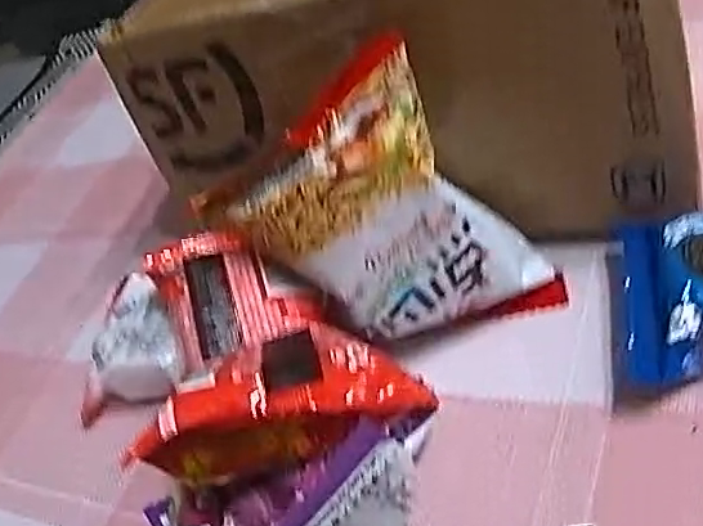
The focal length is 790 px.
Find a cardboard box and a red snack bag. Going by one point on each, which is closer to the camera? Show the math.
Cardboard box: at (554, 72), depth ≈ 23.2 cm
Red snack bag: at (289, 398), depth ≈ 19.9 cm
Depths: 19.9 < 23.2
Closer to the camera: red snack bag
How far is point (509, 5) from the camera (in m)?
0.221
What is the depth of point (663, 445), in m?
0.212
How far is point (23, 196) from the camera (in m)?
0.544
